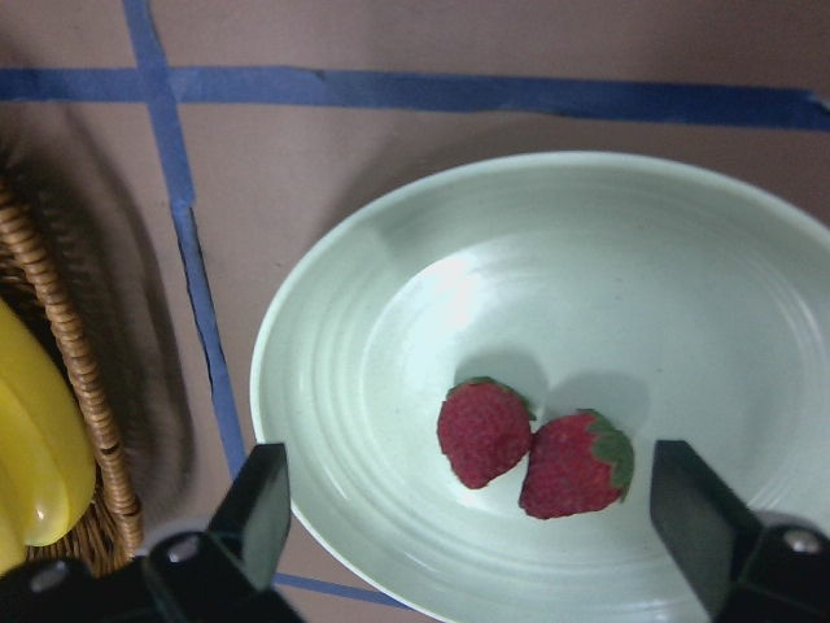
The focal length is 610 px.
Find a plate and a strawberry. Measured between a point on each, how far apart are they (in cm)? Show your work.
Plate: pixel (646, 291), depth ≈ 16.9 cm
Strawberry: pixel (580, 467), depth ≈ 18.2 cm
Gap across the image ≈ 5.5 cm
Depth gap = 18.2 − 16.9 = 1.3 cm
Distance = √(gap across the image² + depth gap²) = √(5.5² + 1.3²) = 5.7 cm
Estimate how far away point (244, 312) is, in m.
0.212
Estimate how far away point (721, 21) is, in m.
0.138
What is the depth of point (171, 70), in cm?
17.1
